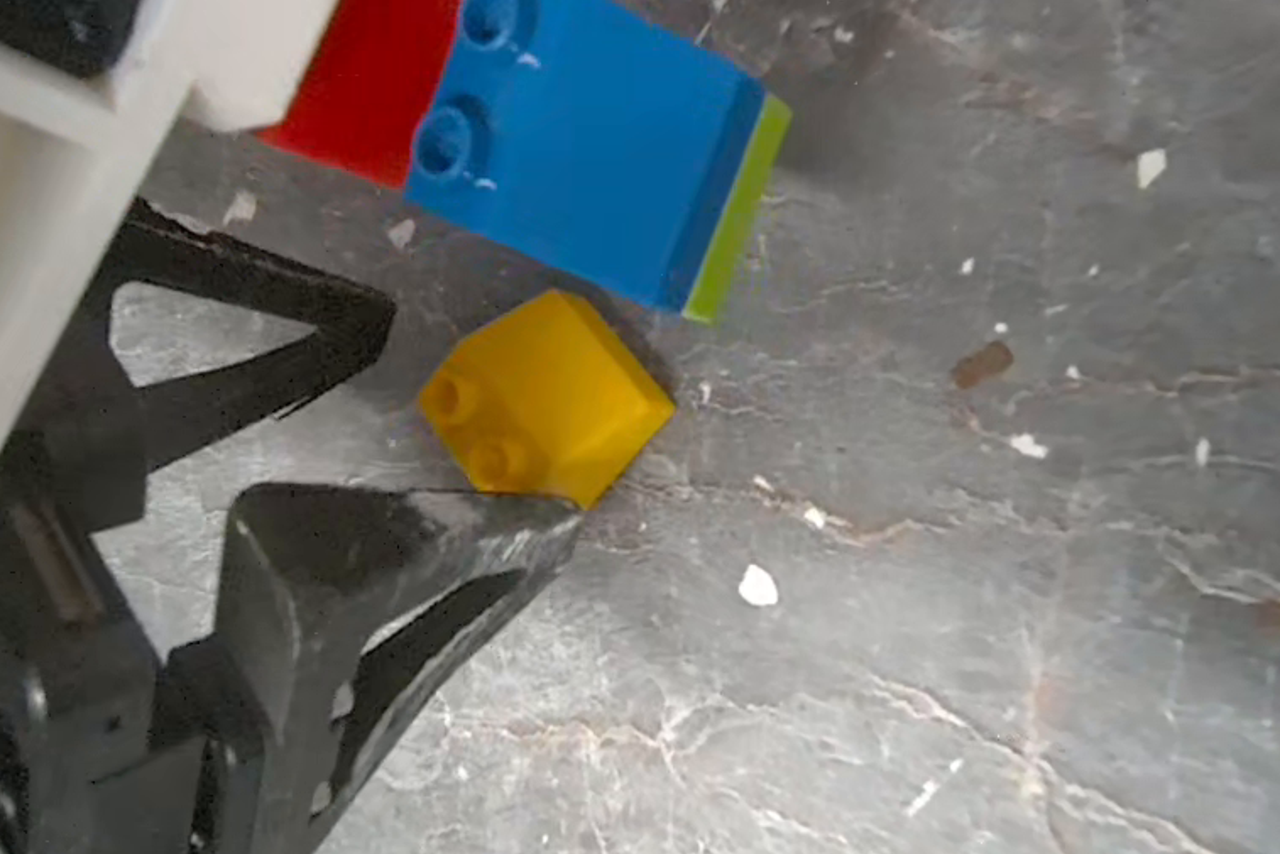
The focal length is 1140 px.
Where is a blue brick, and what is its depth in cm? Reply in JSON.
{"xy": [584, 137], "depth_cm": 15.5}
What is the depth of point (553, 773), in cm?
24.2
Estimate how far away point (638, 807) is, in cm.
23.3
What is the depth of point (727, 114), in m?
0.161
